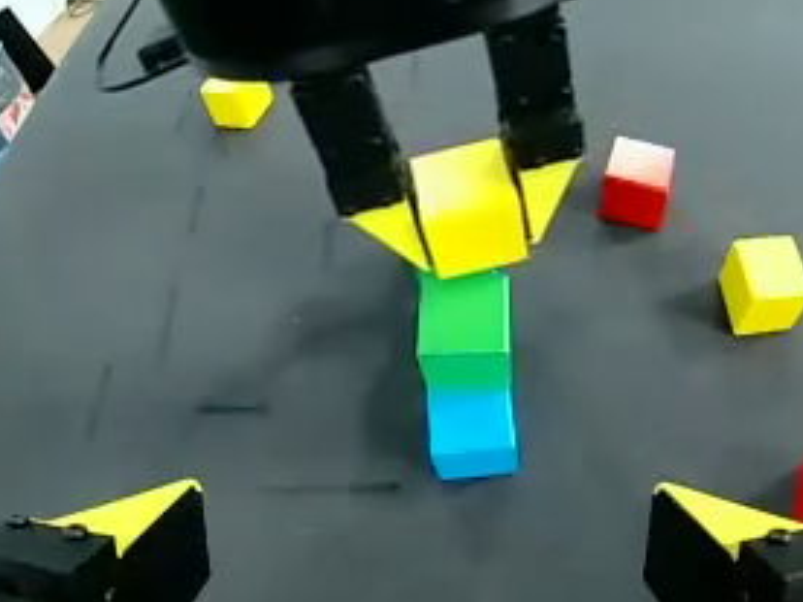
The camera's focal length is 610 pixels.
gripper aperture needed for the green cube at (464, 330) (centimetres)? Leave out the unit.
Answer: 2.9
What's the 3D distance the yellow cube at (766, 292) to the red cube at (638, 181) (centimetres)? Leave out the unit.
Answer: 7.6
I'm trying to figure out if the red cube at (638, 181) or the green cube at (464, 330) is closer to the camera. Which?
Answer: green cube
